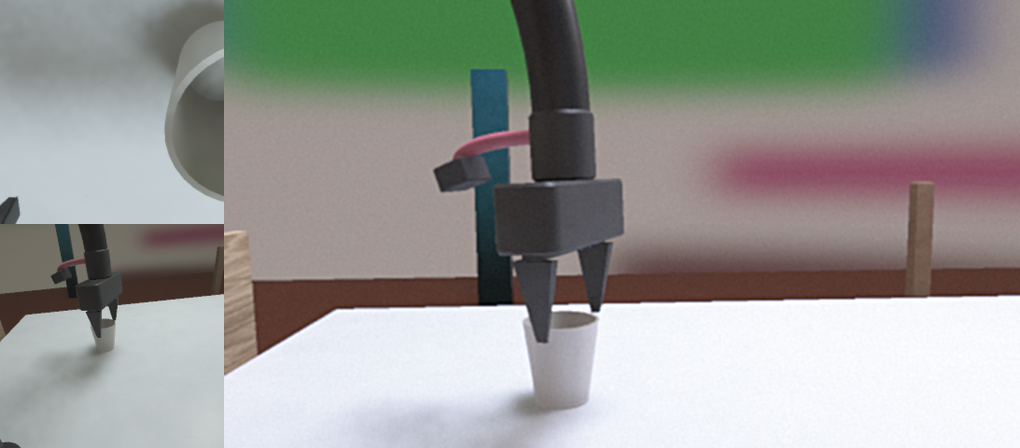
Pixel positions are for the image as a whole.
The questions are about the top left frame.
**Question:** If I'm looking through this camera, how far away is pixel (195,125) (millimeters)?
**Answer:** 188 millimeters.

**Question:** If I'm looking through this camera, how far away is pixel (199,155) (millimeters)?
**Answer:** 171 millimeters.

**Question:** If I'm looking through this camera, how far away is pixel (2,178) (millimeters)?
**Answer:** 267 millimeters.

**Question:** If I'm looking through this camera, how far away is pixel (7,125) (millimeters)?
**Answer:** 247 millimeters.

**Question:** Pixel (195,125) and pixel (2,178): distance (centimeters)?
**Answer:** 14.7 centimeters.

